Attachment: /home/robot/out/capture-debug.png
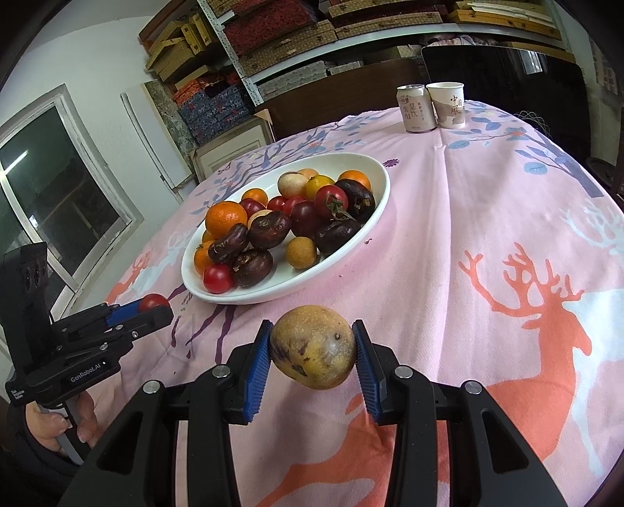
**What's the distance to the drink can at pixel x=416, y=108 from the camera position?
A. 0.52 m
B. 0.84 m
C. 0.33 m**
C

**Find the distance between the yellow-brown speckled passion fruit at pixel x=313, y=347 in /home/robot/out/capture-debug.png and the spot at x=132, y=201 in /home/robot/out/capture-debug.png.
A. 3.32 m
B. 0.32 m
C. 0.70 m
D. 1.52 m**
D

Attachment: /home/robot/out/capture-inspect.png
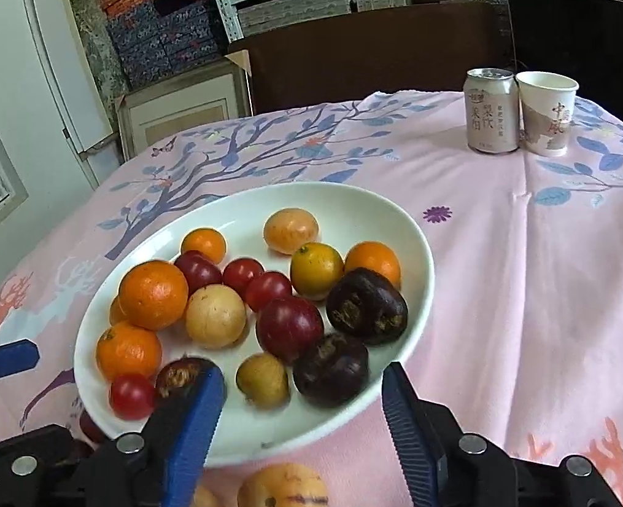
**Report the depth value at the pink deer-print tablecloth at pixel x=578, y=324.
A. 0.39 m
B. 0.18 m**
B

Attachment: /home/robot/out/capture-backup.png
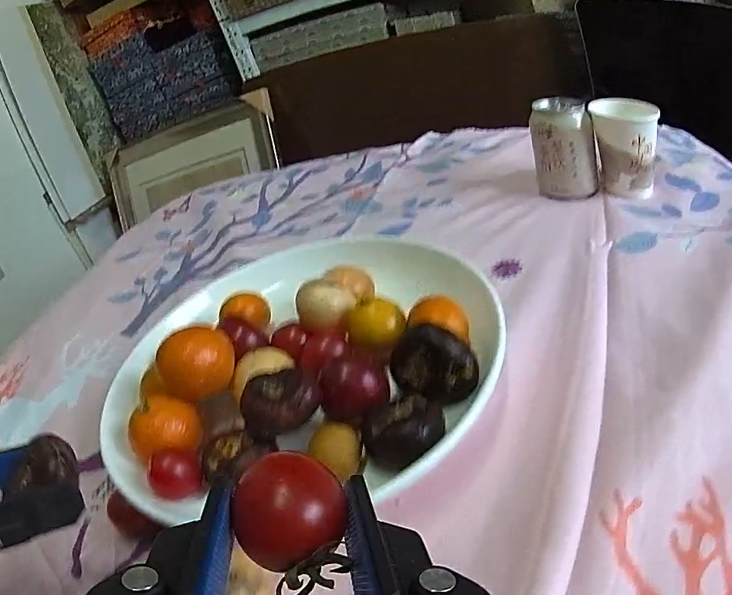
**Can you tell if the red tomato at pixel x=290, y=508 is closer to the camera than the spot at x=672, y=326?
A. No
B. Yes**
B

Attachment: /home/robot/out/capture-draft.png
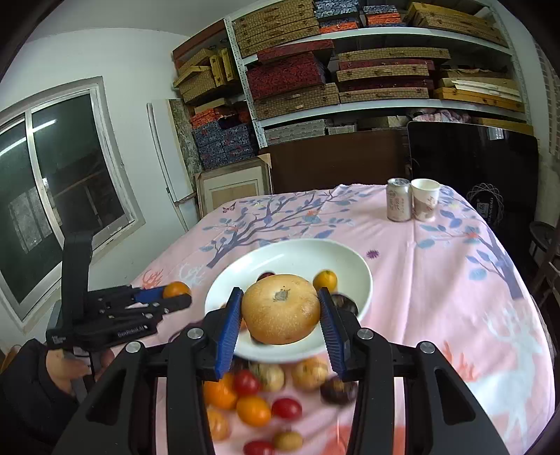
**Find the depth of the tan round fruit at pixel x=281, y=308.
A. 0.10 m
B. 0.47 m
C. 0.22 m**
A

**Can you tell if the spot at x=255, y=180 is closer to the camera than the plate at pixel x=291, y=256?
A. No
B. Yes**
A

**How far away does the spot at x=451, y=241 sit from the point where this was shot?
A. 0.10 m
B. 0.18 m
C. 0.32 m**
C

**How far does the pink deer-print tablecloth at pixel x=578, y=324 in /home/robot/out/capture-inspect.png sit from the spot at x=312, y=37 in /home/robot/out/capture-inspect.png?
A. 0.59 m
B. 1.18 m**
B

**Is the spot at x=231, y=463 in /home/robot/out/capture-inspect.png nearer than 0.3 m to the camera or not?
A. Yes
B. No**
A

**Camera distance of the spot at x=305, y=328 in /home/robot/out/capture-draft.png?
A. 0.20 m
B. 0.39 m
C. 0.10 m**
C

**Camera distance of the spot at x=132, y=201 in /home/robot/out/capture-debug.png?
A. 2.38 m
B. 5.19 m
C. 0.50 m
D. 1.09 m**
D

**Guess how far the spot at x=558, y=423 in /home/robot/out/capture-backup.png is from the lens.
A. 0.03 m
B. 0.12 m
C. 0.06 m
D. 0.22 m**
D

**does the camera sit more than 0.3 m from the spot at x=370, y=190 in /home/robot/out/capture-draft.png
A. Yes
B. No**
A

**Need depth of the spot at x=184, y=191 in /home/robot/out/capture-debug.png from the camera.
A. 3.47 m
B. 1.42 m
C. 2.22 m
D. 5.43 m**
B

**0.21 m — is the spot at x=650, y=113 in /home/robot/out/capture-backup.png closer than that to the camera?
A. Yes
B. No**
B

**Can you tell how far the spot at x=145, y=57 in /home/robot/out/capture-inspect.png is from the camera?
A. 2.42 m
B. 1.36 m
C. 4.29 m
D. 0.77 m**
B

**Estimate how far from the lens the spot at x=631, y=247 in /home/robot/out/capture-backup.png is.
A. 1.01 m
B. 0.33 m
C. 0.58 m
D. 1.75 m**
B

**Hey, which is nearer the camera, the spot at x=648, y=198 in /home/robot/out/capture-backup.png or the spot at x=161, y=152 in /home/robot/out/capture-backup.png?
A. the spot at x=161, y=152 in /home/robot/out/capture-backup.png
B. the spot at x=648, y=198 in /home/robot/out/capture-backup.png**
B

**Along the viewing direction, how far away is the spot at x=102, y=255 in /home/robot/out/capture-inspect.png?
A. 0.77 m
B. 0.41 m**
B

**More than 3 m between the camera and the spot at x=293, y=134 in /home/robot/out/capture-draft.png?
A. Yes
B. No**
B

